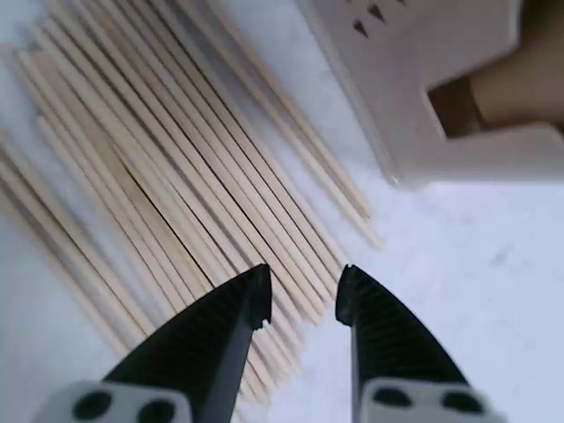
(1) how far behind pixel x=67, y=246, depth-wise, is pixel x=326, y=141, in cm? Answer in JSON.
Solution: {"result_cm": 3.0}
(2) Give the depth of pixel x=389, y=367 relative to the camera. Report lengths in cm. Answer in JSON.
Solution: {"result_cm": 8.6}
(3) How long would a straight line from pixel x=311, y=135 to pixel x=326, y=141 be, in cm? Answer in JSON.
Solution: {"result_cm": 1.2}
(4) Depth of pixel x=149, y=91 from the viewer, in cm? Answer in JSON.
Solution: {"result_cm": 18.4}
(5) Tell me the distance from the viewpoint to pixel x=122, y=25. Report lengths in cm. Answer in JSON.
Solution: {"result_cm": 18.1}
